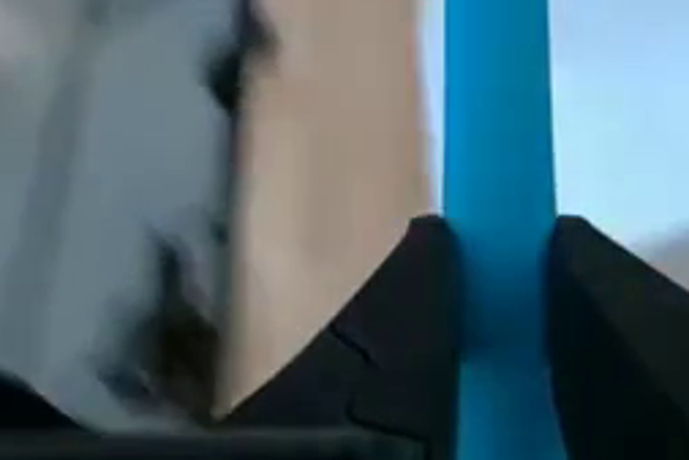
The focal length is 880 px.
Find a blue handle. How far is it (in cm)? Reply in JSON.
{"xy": [499, 189], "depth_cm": 10.0}
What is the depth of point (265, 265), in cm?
44.6
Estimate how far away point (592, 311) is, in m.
0.082
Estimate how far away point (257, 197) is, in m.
0.473
